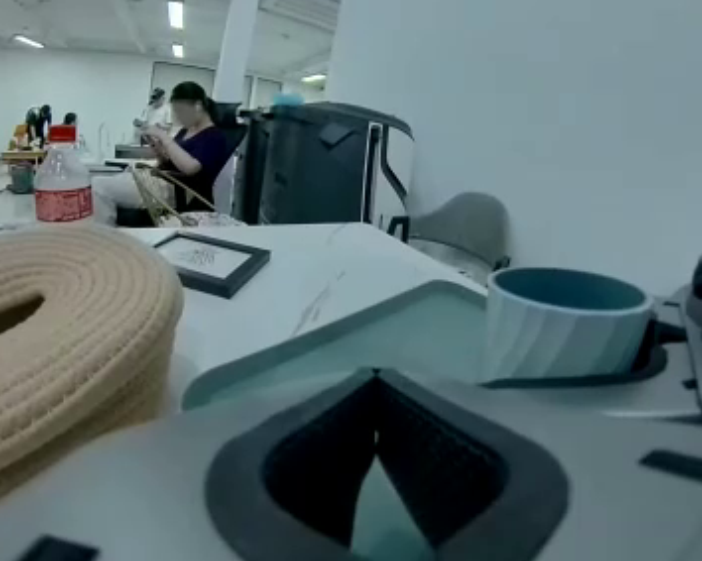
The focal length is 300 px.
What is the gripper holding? The gripper does not appear to be holding anything.
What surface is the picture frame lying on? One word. Table
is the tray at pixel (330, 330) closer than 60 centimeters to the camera Yes
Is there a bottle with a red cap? Yes, a bottle with a red cap stands on the left.
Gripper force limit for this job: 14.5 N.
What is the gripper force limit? 14.5 N
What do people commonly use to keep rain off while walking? An umbrella
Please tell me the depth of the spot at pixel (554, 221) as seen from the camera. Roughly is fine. Around 101 centimeters
